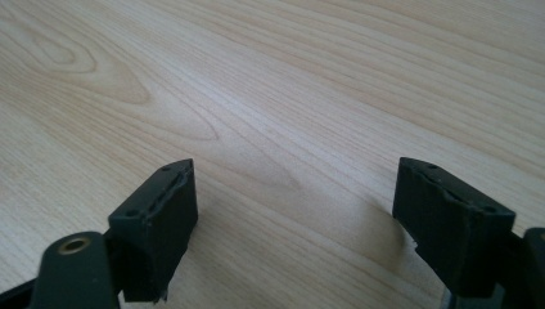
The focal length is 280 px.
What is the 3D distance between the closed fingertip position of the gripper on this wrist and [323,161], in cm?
1.7

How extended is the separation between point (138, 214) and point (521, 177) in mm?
150

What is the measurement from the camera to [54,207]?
10.6cm

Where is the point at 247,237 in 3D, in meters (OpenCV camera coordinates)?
(-0.009, 0.032, 0.106)

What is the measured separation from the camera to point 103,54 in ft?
0.473

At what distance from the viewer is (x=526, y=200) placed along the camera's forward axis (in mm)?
116

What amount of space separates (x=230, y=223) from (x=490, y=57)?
168 millimetres

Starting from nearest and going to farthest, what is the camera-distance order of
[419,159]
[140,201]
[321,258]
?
[140,201] → [321,258] → [419,159]

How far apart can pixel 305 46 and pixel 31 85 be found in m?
0.138

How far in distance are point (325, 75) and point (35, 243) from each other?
0.142m

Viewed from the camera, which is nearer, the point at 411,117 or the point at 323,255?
the point at 323,255

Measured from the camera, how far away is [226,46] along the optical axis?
0.493 ft

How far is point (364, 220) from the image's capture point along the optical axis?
11.0cm

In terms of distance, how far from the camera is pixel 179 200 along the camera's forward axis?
3.00 inches

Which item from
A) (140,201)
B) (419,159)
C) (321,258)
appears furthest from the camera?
(419,159)

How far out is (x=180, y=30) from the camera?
15.5 centimetres

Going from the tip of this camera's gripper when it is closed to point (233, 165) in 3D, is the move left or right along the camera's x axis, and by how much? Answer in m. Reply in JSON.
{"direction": "left", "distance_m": 0.025}

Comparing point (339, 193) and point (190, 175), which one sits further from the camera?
point (339, 193)

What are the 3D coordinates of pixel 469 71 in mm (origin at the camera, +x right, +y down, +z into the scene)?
(107, -45, 150)

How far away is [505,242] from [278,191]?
0.073m

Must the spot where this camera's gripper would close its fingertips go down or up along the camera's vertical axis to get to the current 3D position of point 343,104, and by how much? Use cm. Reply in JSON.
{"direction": "up", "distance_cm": 3.1}

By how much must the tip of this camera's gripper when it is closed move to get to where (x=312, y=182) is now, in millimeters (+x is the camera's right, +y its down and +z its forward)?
(8, 5, 5)

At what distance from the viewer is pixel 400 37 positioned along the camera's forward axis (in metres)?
0.161

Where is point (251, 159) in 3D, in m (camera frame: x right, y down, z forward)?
(-0.009, 0.002, 0.122)

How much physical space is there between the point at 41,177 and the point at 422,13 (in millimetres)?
217

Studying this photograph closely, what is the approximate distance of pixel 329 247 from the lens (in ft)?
0.345

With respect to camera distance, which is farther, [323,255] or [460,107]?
[460,107]
